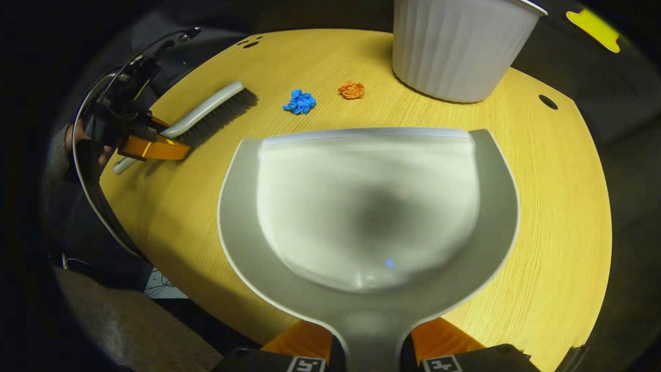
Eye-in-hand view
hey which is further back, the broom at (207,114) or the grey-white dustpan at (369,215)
the broom

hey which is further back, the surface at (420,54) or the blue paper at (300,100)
the blue paper at (300,100)

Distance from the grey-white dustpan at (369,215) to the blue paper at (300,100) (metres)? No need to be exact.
approx. 0.23 metres

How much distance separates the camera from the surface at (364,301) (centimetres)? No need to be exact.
approx. 12 centimetres

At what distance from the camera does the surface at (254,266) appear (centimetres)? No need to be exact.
approx. 13 centimetres

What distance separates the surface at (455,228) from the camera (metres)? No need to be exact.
approx. 0.14 metres

